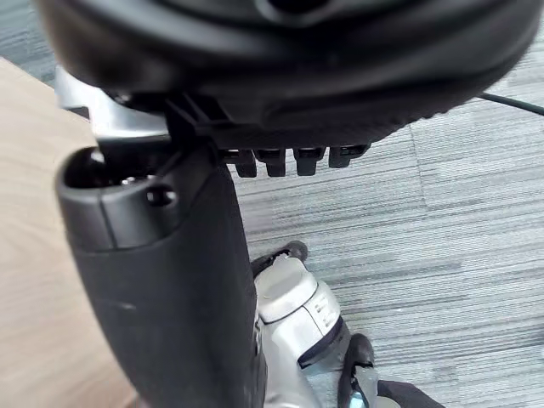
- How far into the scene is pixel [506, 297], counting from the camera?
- About 59.0 cm
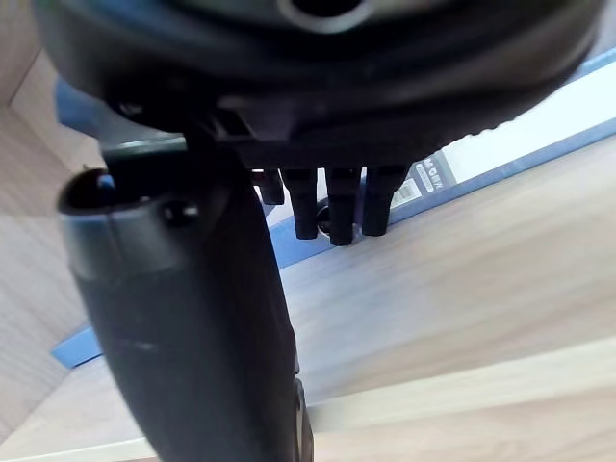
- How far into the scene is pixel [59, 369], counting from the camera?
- About 38.1 cm
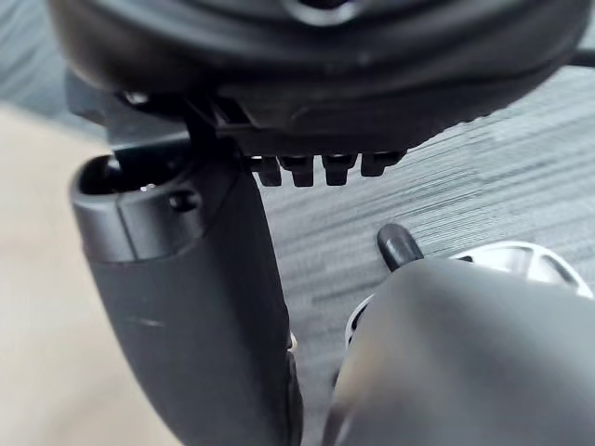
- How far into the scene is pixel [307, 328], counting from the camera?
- About 64.2 cm
